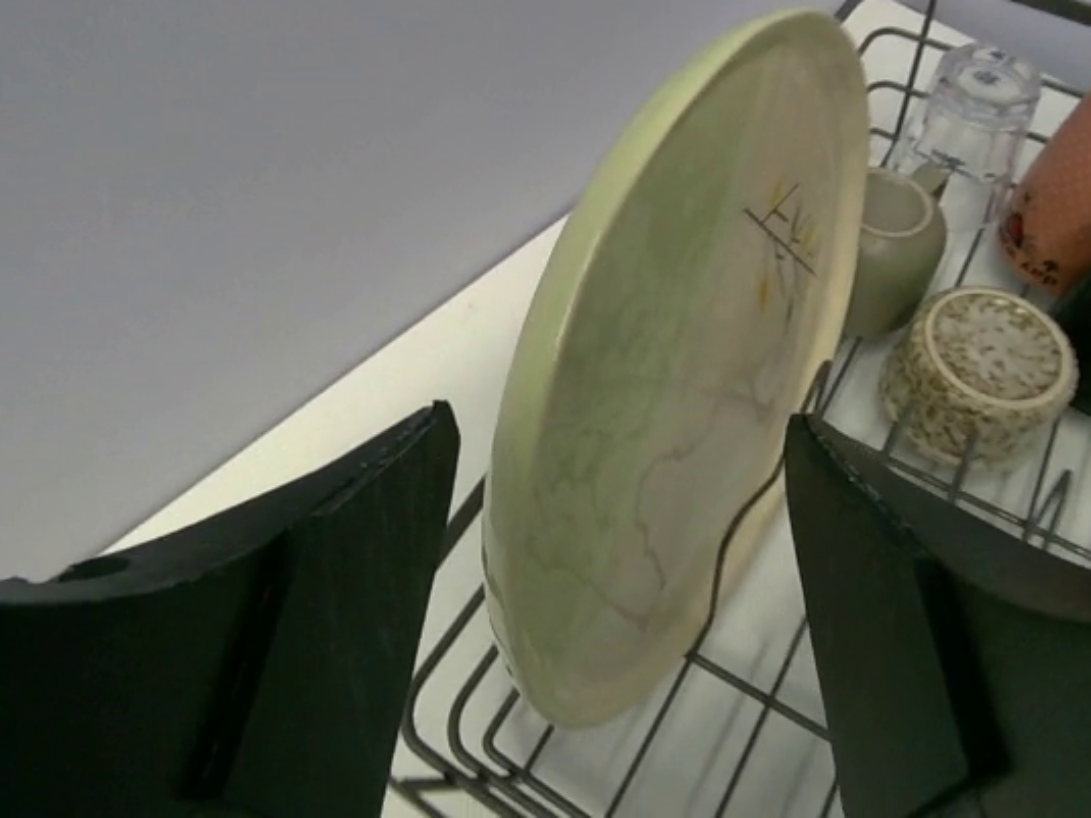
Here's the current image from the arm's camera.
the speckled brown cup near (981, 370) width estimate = 60 millimeters
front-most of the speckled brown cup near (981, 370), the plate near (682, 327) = The plate
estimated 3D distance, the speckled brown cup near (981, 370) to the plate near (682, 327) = 161 millimeters
